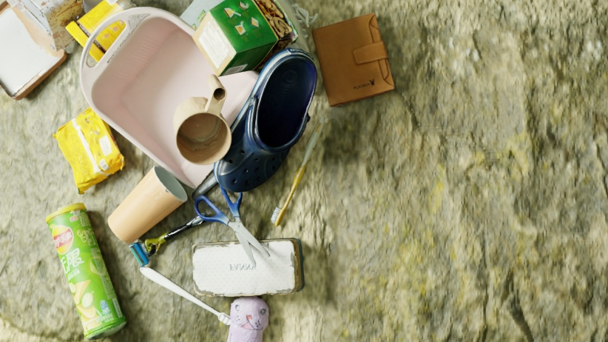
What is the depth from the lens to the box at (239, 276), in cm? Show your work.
Edges: (192, 271), (303, 265)
Real size across the view ≈ 17.4 cm
Size in pixels = √((303 - 192)² + (271 - 265)²) = 111 px
Focal length ≈ 680 px
Depth = focal length · real size / size in pixels = 680 · 17.4 / 111 = 106.6 cm
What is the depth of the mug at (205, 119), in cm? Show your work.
Edges: (209, 74), (219, 159)
Real size across the view ≈ 13.2 cm
Size in pixels = √((219 - 209)² + (159 - 74)²) = 86 px
Depth = focal length · real size / size in pixels = 680 · 13.2 / 86 = 104.4 cm
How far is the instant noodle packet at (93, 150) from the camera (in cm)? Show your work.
Edges: (74, 117), (103, 180)
Real size across the view ≈ 12.0 cm
Size in pixels = √((103 - 74)² + (180 - 117)²) = 69 px
Depth = focal length · real size / size in pixels = 680 · 12.0 / 69 = 118.3 cm
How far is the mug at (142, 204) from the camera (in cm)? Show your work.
Edges: (112, 232), (176, 178)
Real size across the view ≈ 13.7 cm
Size in pixels = √((176 - 112)² + (232 - 178)²) = 84 px
Depth = focal length · real size / size in pixels = 680 · 13.7 / 84 = 110.9 cm
